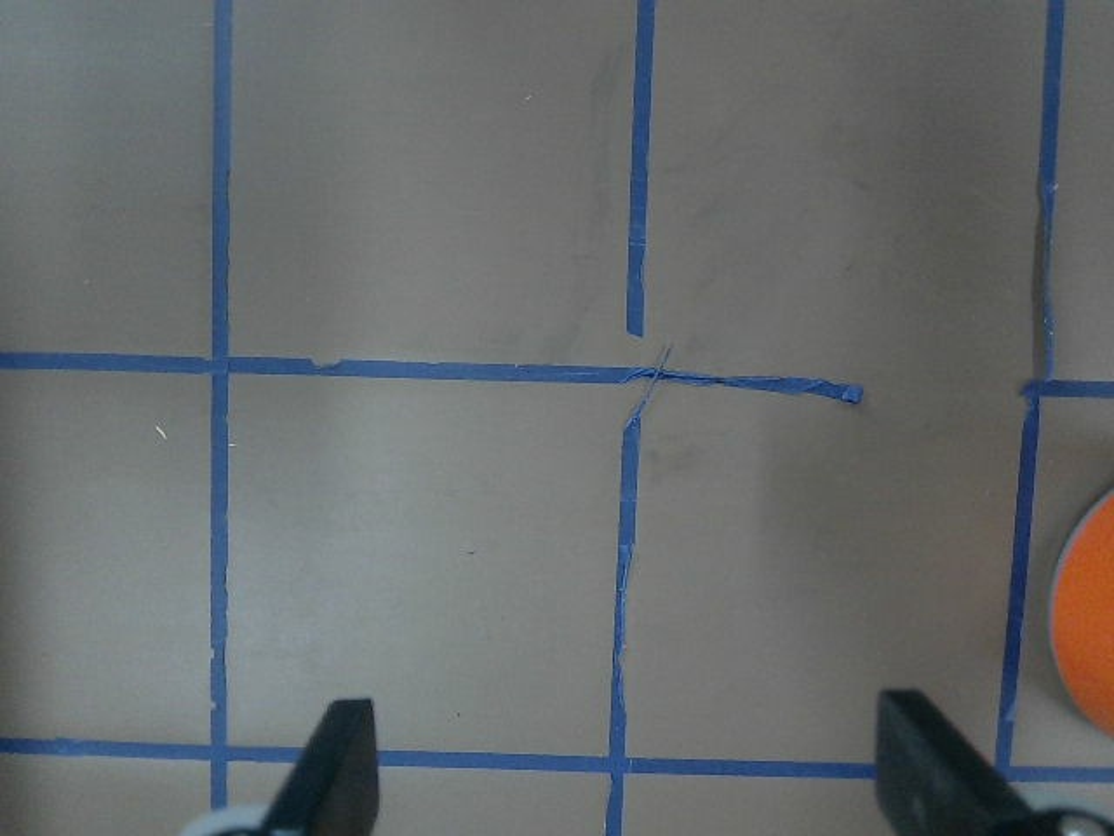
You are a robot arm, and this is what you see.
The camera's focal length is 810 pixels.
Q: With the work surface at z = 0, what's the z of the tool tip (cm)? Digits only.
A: 32.2
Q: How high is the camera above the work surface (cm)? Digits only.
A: 47.7
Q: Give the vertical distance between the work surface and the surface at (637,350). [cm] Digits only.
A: 0.0
